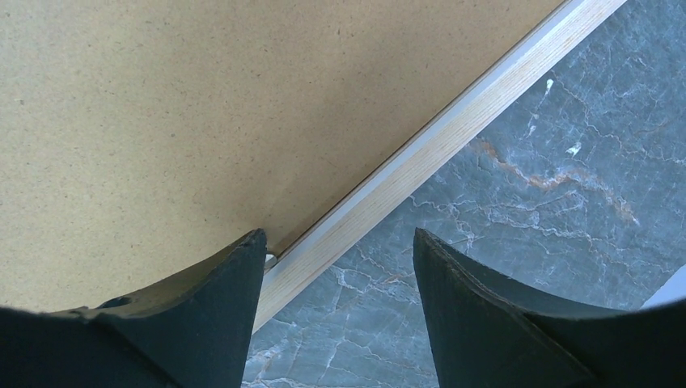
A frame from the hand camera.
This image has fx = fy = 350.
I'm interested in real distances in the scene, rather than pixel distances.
line length pixel x=431, y=89 to pixel x=566, y=286 - 19 cm
line length pixel x=251, y=34 to pixel x=641, y=18 - 21 cm
line length pixel x=200, y=246 to pixel x=189, y=28 - 9 cm
depth to pixel x=200, y=246 - 15 cm
measured depth of pixel x=641, y=18 - 19 cm
